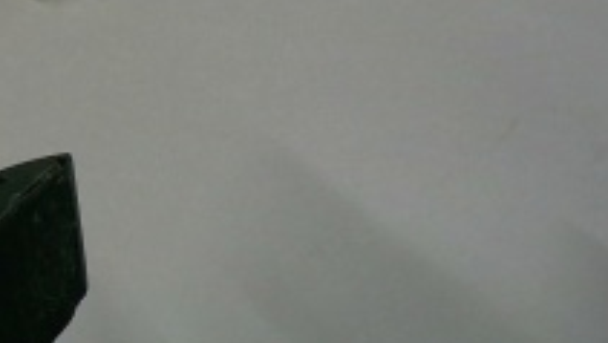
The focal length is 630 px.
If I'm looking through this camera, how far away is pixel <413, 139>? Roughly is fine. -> About 14 centimeters
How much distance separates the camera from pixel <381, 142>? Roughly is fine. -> About 14 centimeters
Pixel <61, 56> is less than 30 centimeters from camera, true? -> Yes
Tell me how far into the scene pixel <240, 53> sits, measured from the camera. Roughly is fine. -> About 16 centimeters
